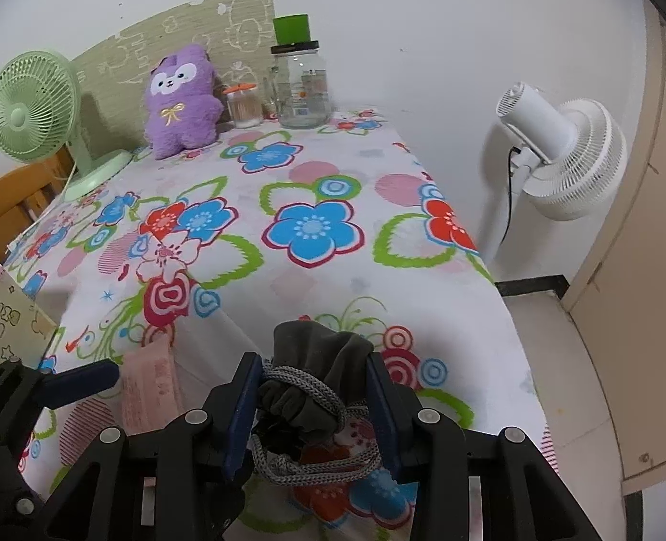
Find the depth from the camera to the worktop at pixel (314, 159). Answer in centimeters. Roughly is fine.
The depth at the worktop at pixel (314, 159) is 33 centimetres.
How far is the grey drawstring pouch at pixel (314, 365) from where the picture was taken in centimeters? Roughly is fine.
The range from the camera to the grey drawstring pouch at pixel (314, 365) is 11 centimetres.
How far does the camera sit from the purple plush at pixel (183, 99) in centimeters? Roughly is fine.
From where the picture was taken, the purple plush at pixel (183, 99) is about 37 centimetres away.
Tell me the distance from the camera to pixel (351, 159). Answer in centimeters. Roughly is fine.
Along the camera's viewing axis, pixel (351, 159) is 32 centimetres out.
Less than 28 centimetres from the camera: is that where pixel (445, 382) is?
yep
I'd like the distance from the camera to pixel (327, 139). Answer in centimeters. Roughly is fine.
Pixel (327, 139) is at a depth of 38 centimetres.
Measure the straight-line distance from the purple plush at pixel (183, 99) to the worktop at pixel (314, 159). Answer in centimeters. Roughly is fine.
The segment joining the purple plush at pixel (183, 99) and the worktop at pixel (314, 159) has a length of 27 centimetres.
